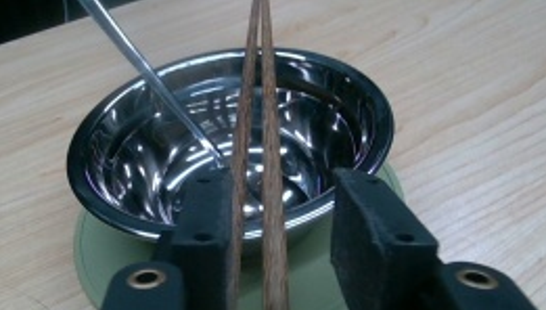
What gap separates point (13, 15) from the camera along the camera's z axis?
151.7 cm

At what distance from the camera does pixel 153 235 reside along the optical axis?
5.85 inches

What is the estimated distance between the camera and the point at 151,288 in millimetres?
66

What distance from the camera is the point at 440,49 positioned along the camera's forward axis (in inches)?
13.26

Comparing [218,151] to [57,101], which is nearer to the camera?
[218,151]

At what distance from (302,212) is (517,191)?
13.2cm

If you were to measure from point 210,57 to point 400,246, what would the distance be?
0.190 metres

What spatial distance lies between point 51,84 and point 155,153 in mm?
177

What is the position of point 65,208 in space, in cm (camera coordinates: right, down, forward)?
(-11.2, 2.9, 23.7)

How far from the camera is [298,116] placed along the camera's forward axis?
23.1 centimetres

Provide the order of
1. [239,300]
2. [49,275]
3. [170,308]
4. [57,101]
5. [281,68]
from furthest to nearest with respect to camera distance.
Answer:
[57,101] > [281,68] > [49,275] > [239,300] > [170,308]

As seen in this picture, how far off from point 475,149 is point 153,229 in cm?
17.8

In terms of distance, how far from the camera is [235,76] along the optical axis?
24.6 centimetres

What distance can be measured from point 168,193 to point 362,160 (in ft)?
0.326

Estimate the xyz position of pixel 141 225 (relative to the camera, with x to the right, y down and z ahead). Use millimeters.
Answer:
(-45, 24, 152)

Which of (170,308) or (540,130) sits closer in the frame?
(170,308)

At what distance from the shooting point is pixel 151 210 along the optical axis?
0.675 feet

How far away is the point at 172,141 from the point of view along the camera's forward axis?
234 mm

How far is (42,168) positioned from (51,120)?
5.6 centimetres

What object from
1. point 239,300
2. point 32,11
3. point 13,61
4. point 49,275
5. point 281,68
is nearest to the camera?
point 239,300

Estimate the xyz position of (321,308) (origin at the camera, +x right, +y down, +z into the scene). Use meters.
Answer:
(0.019, 0.060, 0.176)

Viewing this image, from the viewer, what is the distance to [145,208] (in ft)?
0.667

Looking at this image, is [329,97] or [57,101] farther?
[57,101]
